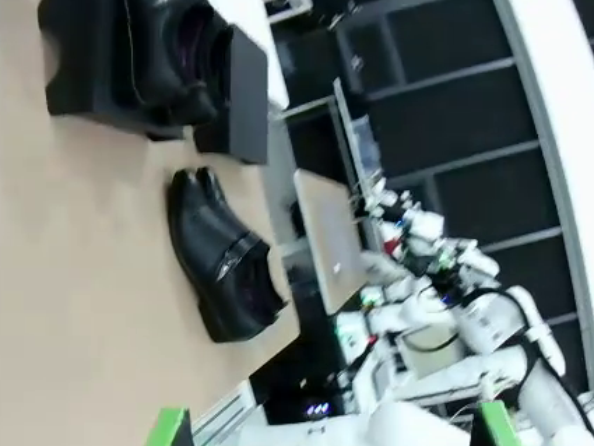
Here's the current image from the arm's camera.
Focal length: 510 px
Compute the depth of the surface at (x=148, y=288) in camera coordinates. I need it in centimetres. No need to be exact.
Close to 63 cm.
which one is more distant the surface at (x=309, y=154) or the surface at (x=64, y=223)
The surface at (x=309, y=154) sits farther back.
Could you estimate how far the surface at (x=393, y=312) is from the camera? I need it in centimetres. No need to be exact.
I'd estimate 208 cm.
